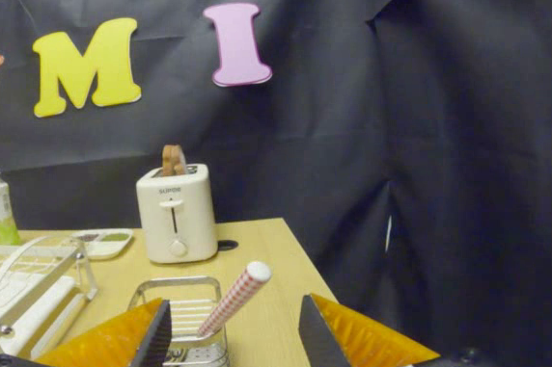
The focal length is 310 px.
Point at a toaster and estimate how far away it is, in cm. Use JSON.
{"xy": [177, 212], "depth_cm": 50.2}
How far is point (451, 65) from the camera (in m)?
0.508
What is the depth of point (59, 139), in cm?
82.1
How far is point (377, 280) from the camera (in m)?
0.953
